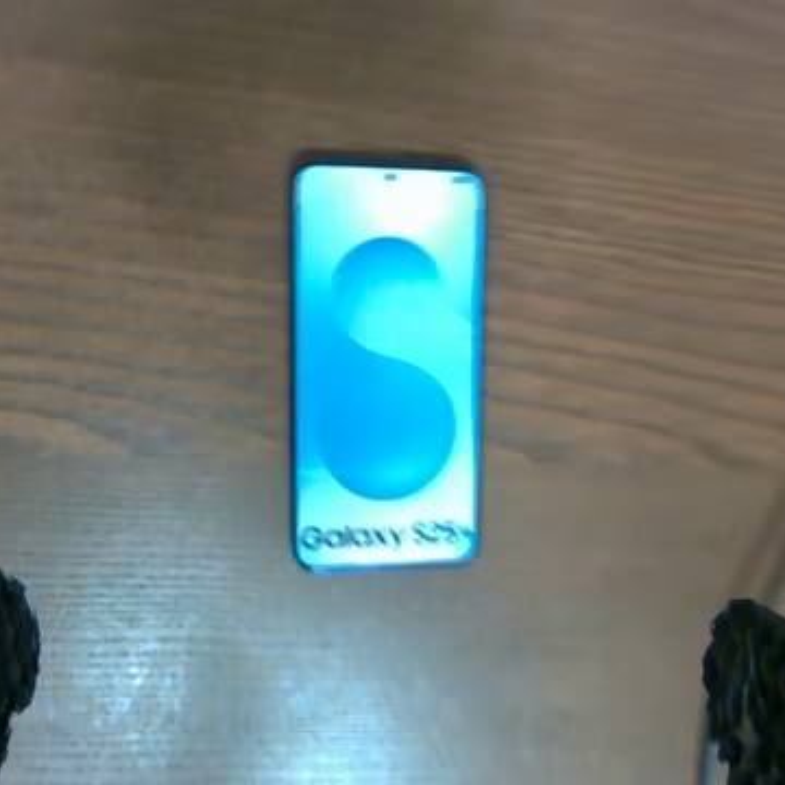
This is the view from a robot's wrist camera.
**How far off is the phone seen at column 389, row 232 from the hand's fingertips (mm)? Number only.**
198

